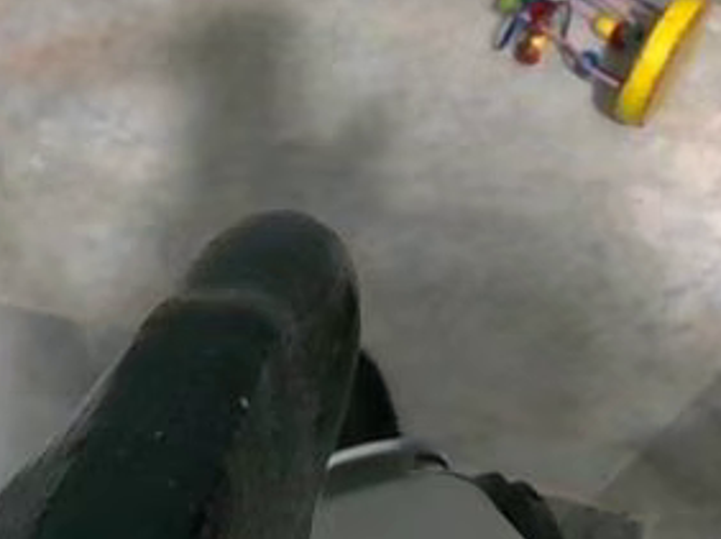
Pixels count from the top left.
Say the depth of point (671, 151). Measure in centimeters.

63.2

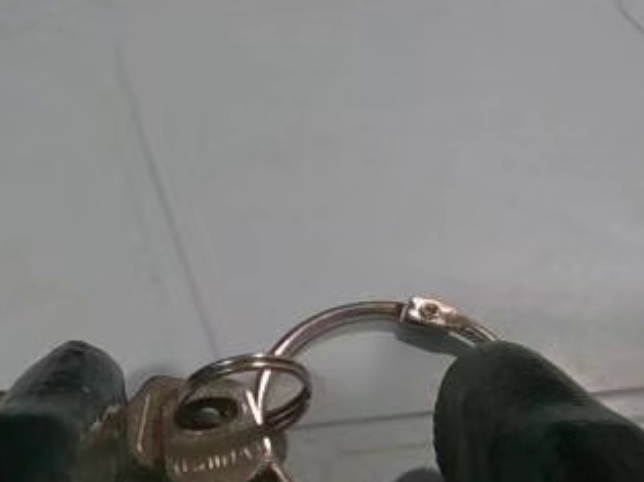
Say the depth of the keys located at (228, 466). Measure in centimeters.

10.1

